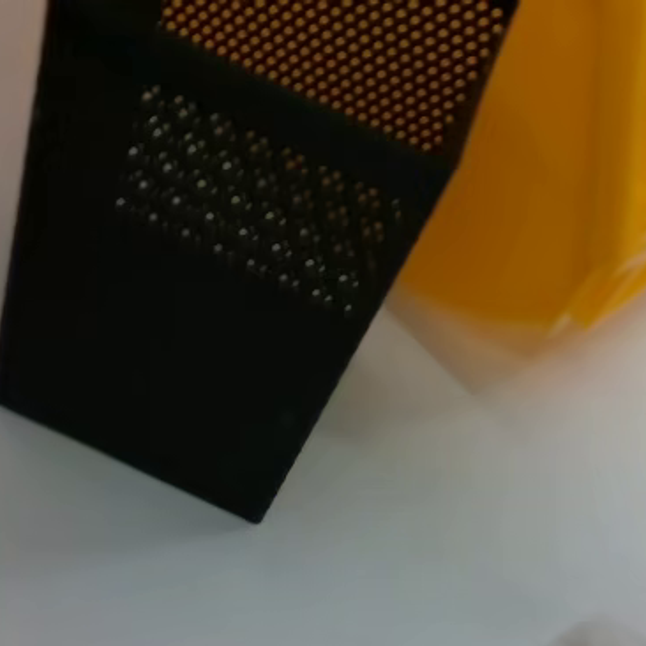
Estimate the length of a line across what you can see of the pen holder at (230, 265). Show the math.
Actual span ≈ 7.0 cm
Opposite edges: (30, 126), (400, 267)
Span in pixels = √((400 - 30)² + (267 - 126)²) = 396 px
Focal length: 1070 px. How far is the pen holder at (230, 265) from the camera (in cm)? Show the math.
Depth = focal length × actual span / span in pixels = 1070 × 7.0 / 396 = 18.9 cm
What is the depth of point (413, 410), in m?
0.292
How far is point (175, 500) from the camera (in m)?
0.254
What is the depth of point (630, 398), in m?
0.319
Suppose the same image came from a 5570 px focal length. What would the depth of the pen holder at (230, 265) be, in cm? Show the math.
Depth = focal length × actual span / span in pixels = 5570 × 7.0 / 396 = 98.5 cm
